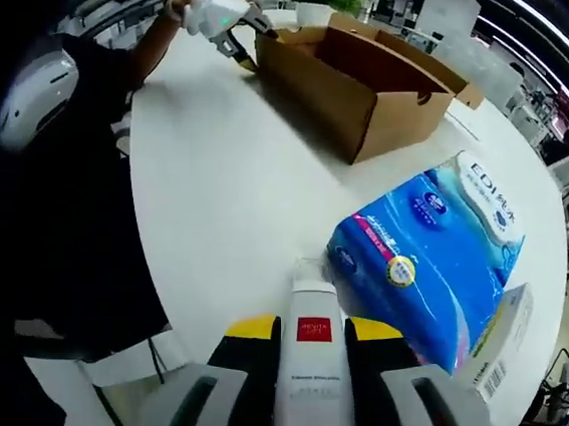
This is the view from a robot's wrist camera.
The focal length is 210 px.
(1) Please identify which of point (216, 70) and point (407, 138) is nearest the camera.
A) point (216, 70) B) point (407, 138)
Solution: B) point (407, 138)
(2) How much further away from here is point (199, 86) than point (397, 308)?
A) 22.0 cm B) 44.3 cm C) 10.9 cm D) 5.4 cm
Solution: A) 22.0 cm
(3) In this picture, how far from the camera is point (361, 167)?
A) 22.1 cm B) 13.8 cm
Solution: A) 22.1 cm
(4) Check if point (204, 274) is closer to camera than point (446, 279).
A) No B) Yes
Solution: A) No
